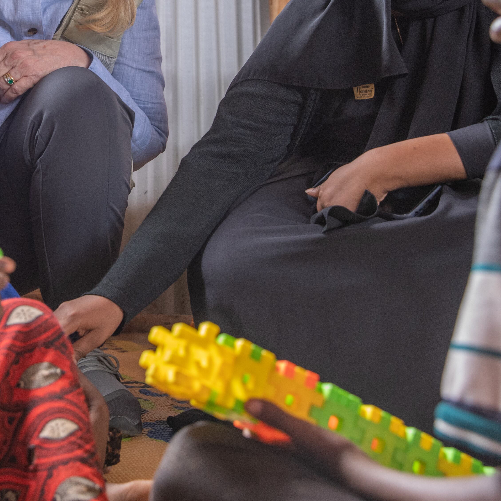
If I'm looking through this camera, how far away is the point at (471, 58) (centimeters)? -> Approximately 152.4 cm.
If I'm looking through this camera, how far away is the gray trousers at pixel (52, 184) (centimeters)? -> Approximately 152.3 cm.
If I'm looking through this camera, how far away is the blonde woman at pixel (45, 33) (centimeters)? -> Approximately 169.2 cm.
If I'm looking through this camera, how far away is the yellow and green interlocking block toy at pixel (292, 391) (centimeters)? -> Approximately 92.3 cm.
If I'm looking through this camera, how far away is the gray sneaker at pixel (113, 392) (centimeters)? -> Approximately 138.4 cm.
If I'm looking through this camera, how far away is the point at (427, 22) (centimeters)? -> Approximately 155.3 cm.
